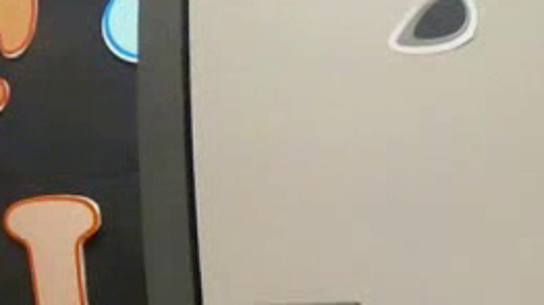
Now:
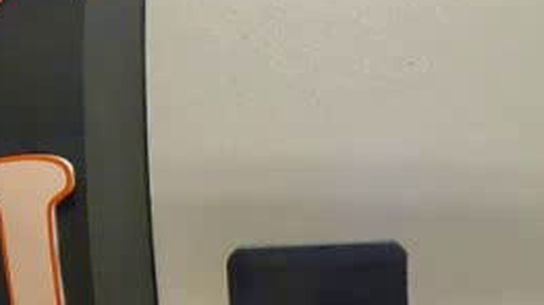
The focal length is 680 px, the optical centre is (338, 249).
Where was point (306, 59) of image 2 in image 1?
[310, 162]
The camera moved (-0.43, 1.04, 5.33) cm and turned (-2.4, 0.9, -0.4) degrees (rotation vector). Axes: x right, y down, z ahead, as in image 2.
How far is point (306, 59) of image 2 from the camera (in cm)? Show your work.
Same point in image 1: (310, 162)
Lens distortion: too large to triangulate
Estimated depth ≈ 14.5 cm
